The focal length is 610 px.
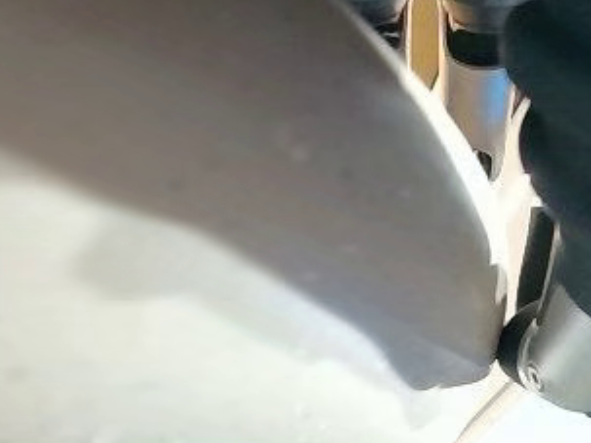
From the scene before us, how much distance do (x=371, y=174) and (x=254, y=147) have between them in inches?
0.66

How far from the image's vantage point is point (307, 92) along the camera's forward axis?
7.7 centimetres

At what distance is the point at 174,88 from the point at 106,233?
18 mm

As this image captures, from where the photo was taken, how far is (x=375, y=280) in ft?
0.30

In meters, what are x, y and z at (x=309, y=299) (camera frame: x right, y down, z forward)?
(0.002, 0.011, 0.087)

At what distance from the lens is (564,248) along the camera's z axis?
3.40 inches

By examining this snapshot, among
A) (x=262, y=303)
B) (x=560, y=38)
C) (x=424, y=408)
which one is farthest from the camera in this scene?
(x=424, y=408)

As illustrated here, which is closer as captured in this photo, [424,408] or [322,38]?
[322,38]

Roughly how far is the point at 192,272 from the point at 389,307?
0.03 metres

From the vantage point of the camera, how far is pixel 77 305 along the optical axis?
0.254 feet

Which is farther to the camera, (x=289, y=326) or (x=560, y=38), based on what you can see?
(x=289, y=326)

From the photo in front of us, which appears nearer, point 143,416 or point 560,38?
point 560,38

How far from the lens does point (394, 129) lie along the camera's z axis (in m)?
0.08

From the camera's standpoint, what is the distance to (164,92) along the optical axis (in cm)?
7.1

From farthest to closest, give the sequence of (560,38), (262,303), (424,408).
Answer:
(424,408) > (262,303) > (560,38)

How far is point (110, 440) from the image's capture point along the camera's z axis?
9.0 cm

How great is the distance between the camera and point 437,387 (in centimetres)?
11.4

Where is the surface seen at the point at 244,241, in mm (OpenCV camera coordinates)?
(-6, 3, 79)

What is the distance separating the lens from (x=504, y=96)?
0.14 metres

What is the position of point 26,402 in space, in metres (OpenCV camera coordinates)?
(-0.033, 0.023, 0.082)

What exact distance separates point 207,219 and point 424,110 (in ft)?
0.11

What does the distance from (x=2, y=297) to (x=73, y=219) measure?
12 mm

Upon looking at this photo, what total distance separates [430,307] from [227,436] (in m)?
0.04
